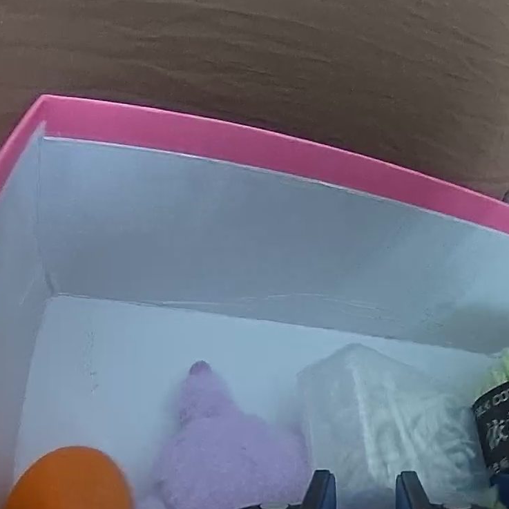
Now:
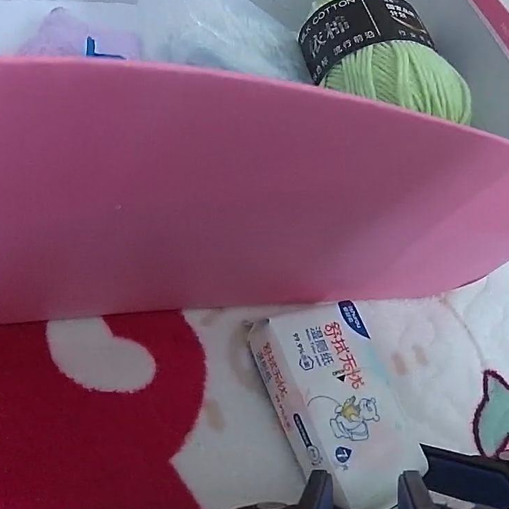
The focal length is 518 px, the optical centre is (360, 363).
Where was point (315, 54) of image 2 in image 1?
[494, 447]
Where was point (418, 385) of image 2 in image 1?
out of view
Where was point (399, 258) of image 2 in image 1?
out of view
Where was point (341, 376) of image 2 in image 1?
out of view
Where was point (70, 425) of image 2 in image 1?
out of view
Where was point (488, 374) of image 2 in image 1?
out of view
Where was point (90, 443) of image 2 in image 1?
out of view
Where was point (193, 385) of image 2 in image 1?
out of view
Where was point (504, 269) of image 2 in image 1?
out of view
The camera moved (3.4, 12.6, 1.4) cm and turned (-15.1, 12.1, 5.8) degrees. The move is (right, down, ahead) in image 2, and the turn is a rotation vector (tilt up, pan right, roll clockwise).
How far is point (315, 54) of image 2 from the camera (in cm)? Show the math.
In image 1: (494, 447)
Lens distortion: too large to triangulate
Depth by eye ≈ 22.3 cm
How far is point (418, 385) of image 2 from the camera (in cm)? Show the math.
In image 1: out of view, so can't triangulate
Depth by eye ≈ 23.3 cm
